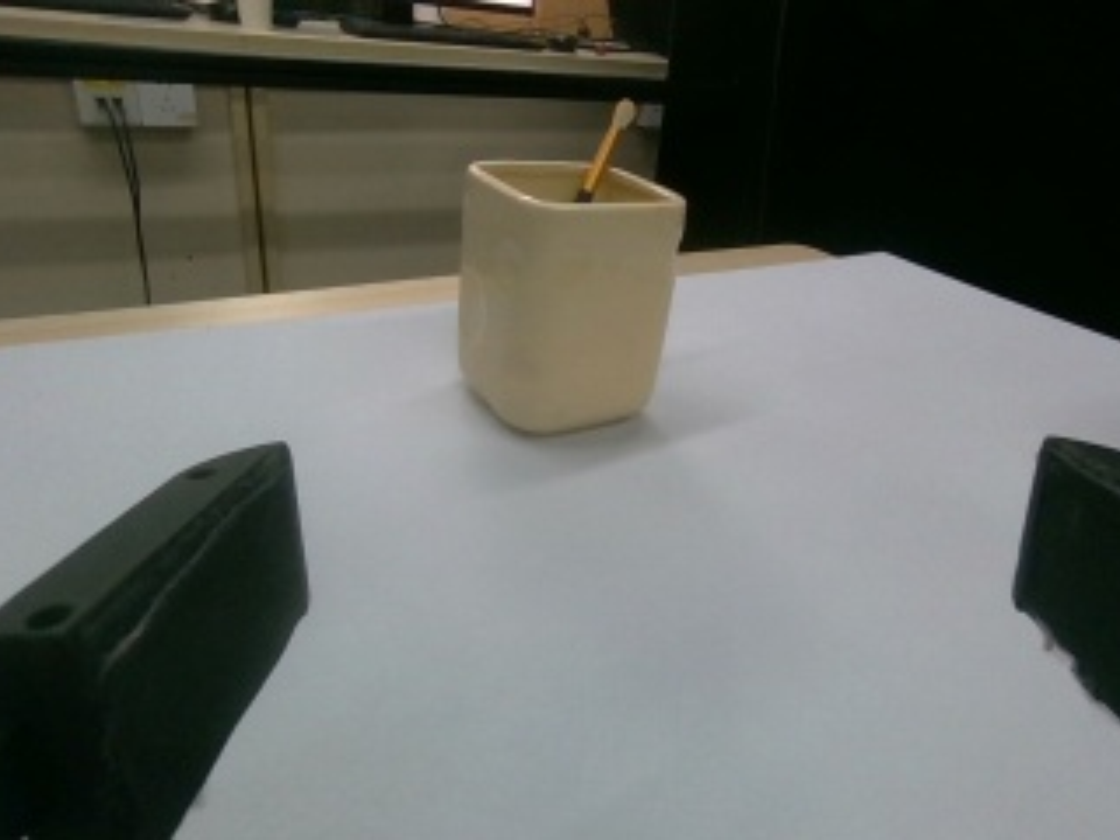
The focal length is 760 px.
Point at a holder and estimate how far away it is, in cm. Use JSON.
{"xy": [572, 295], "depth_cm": 31.3}
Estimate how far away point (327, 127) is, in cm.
142.0
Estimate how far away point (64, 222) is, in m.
1.22
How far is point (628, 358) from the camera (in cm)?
34.6
